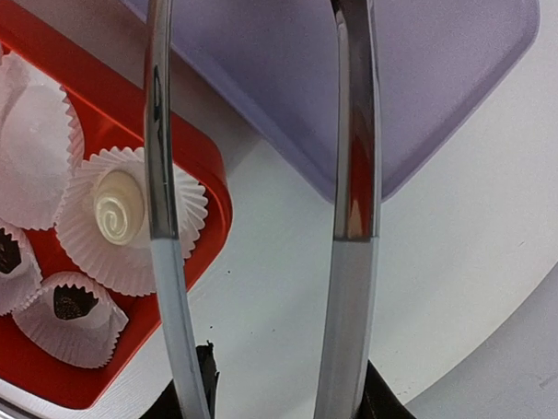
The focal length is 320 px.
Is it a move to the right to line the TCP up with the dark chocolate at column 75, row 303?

no

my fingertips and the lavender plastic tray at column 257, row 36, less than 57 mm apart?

no

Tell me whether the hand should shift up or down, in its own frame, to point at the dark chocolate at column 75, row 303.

Shift down.

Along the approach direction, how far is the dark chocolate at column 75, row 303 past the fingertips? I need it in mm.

Roughly 52 mm ahead of the tips.

